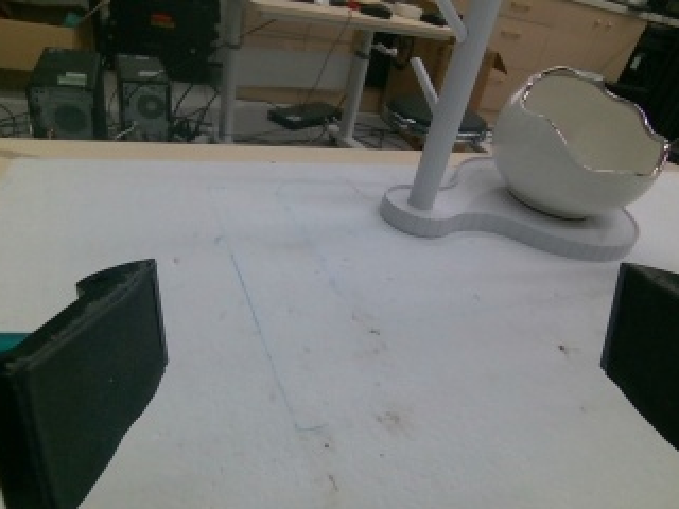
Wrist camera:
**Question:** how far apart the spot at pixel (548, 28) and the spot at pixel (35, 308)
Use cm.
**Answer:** 342.6 cm

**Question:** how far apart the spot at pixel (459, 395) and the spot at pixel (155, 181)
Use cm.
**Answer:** 25.6 cm

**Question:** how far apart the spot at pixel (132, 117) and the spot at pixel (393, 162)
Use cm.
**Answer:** 129.3 cm

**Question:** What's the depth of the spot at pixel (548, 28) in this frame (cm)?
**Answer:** It's about 293.3 cm away.

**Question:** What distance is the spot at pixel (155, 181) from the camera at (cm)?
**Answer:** Looks like 33.8 cm.

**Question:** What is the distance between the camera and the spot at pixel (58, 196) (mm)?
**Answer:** It's 298 mm away.

